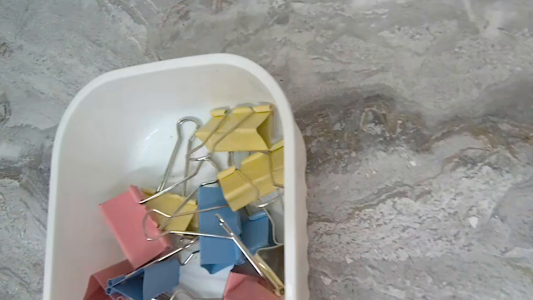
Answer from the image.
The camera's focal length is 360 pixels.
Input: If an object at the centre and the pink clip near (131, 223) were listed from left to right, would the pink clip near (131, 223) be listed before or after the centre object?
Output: Before
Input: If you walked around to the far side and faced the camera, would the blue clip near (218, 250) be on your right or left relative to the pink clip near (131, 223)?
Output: Left
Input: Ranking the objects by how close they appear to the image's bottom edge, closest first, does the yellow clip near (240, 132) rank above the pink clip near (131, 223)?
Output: No
